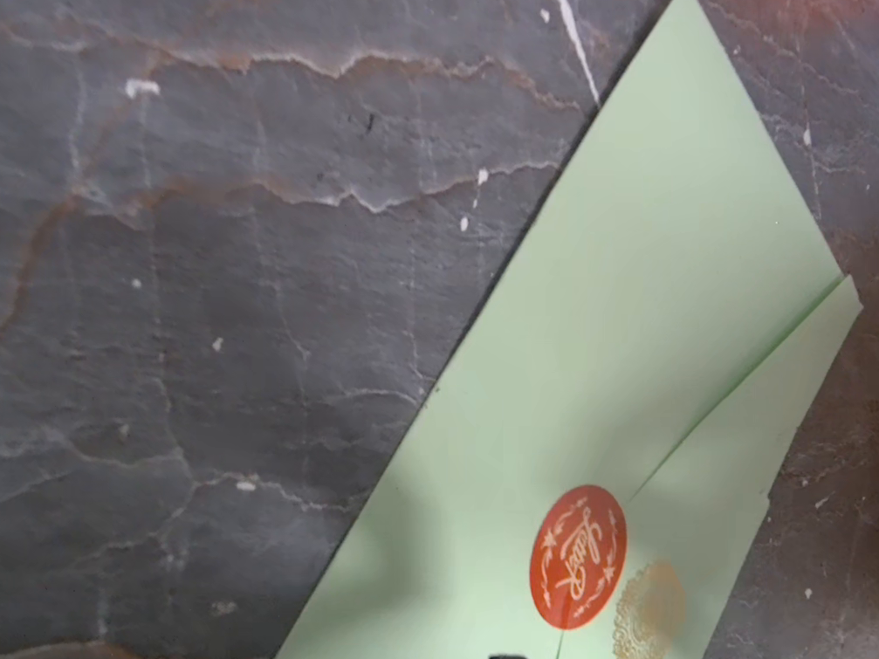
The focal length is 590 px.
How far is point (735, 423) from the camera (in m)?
0.156
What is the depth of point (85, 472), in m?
0.086
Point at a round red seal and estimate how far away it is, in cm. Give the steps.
Pixel: (576, 559)
Edges: (553, 626), (603, 489)
Size in pixels = √((603 − 553)² + (626 − 489)²) = 146 px
True size ≈ 3.1 cm
Distance from the camera = focal length × true size / size in pixels = 590 × 3.1 / 146 = 12.5 cm
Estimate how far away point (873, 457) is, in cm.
19.2
